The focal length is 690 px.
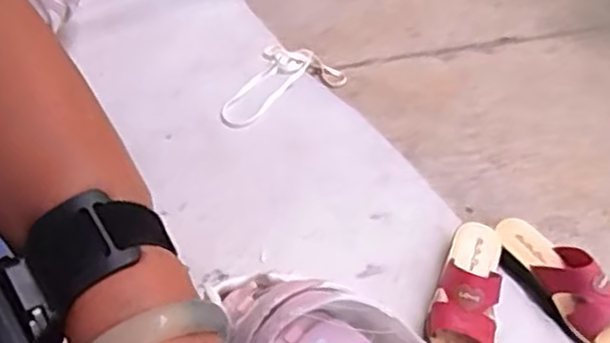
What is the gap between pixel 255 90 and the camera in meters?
1.187

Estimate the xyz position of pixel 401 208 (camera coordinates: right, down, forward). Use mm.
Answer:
(140, 56, 1032)

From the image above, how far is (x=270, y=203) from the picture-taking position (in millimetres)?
1032

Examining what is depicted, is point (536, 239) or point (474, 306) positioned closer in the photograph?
point (474, 306)

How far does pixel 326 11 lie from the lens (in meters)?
1.342

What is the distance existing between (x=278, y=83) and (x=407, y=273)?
0.427 meters

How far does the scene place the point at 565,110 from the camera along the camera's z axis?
1263 mm

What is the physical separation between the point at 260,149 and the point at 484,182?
13.79 inches

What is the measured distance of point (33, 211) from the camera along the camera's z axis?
0.879 feet

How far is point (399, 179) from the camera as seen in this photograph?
1.070 meters

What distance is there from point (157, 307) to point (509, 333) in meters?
0.769

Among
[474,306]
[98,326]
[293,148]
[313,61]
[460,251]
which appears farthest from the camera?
[313,61]

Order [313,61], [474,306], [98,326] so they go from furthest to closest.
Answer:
[313,61] → [474,306] → [98,326]

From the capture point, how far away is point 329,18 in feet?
4.352

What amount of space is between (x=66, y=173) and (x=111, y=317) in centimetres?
6.1

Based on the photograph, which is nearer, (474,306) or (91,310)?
(91,310)

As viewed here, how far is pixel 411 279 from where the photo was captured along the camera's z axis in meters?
0.952

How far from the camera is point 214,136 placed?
1117 millimetres

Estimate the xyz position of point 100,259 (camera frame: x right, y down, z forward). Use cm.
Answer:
(-7.8, 3.3, 25.5)

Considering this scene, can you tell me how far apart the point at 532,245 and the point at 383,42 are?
498 mm

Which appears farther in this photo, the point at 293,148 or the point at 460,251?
the point at 293,148

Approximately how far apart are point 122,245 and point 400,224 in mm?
785

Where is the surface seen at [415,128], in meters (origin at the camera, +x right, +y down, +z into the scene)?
(0.181, -0.070, 1.178)
